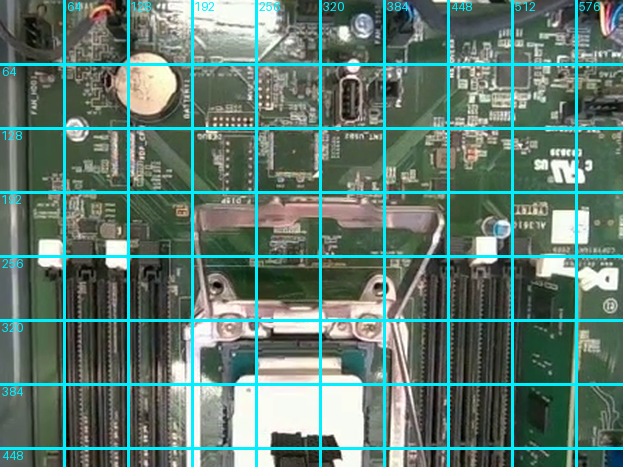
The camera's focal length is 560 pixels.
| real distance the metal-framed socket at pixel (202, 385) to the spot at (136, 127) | 91 mm. |
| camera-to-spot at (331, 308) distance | 190 mm. |
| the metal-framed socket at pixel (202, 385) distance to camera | 189 mm. |
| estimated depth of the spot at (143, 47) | 184 mm. |
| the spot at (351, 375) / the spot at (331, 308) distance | 24 mm. |
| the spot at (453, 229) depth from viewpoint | 197 mm. |
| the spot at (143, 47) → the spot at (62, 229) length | 67 mm. |
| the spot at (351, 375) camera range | 190 mm. |
